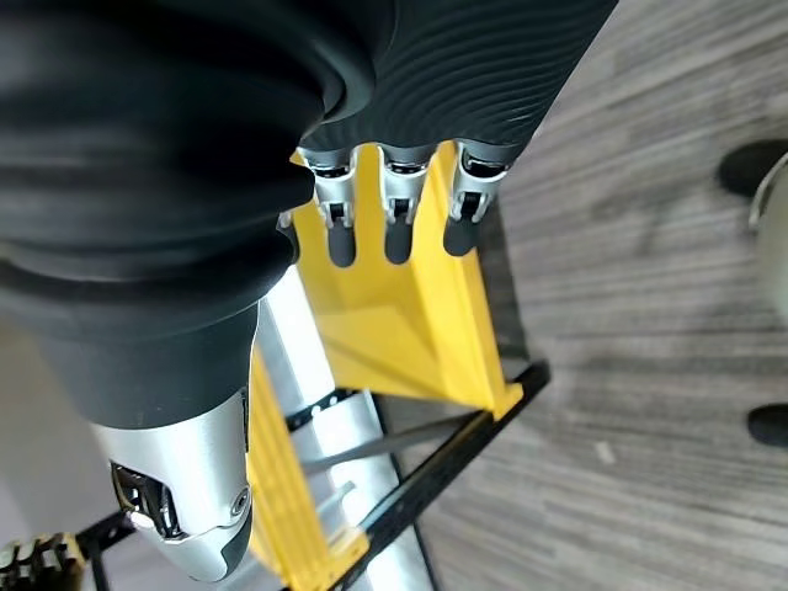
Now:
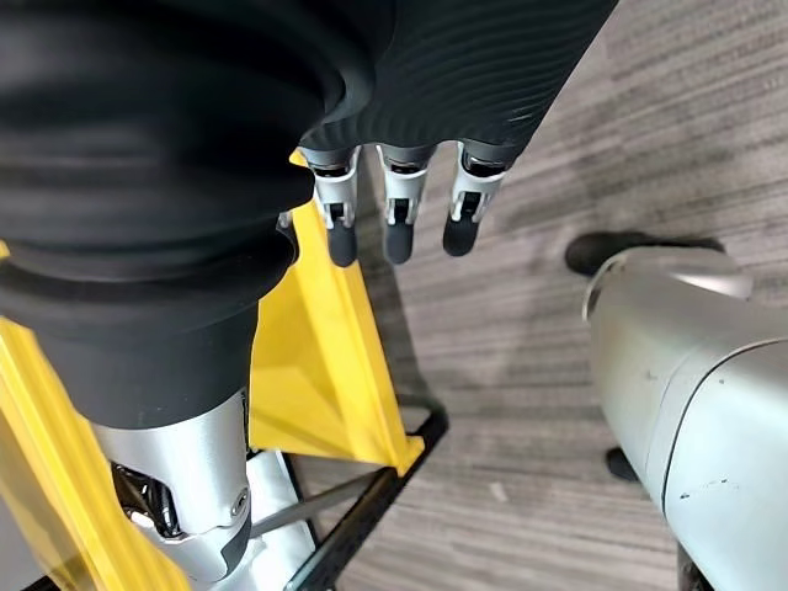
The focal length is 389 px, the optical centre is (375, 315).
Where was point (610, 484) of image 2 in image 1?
[748, 450]
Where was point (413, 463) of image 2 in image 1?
[510, 409]
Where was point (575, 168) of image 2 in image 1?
[737, 66]
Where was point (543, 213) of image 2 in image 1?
[692, 125]
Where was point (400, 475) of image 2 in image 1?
[496, 419]
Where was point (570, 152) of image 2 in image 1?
[731, 47]
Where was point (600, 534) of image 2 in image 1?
[727, 506]
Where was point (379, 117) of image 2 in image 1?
on the gripper
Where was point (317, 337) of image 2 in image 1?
[415, 274]
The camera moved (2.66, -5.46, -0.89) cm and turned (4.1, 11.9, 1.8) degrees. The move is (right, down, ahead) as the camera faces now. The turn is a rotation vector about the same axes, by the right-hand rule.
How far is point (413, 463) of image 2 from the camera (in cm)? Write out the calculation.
Same point in image 1: (510, 409)
Lens distortion: small
Without the rotation = (510, 409) rotated by (-4.1, -11.9, -1.8) degrees = (429, 431)
Parallax in y = 431 - 463 = -32 px
Pixels from centre = 431 - 315 = 116 px
Depth = (focal length * move down - pixels from centre * move ahead) / parallax = (389 * (-5.46) - 116 * (-0.89)) / (-32) = (-2123.94 - (-103.24)) / (-32) = -2020.7 / (-32) = 63.1 cm
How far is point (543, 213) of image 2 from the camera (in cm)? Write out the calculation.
Same point in image 1: (692, 125)
Lens distortion: small
Without the rotation = (692, 125) rotated by (-4.1, -11.9, -1.8) degrees = (564, 172)
Parallax in y = 172 - 213 = -41 px
Pixels from centre = 172 - 315 = -143 px
Depth = (focal length * move down - pixels from centre * move ahead) / parallax = (389 * (-5.46) - (-143) * (-0.89)) / (-41) = (-2123.94 - 127.27) / (-41) = -2251.21 / (-41) = 54.9 cm
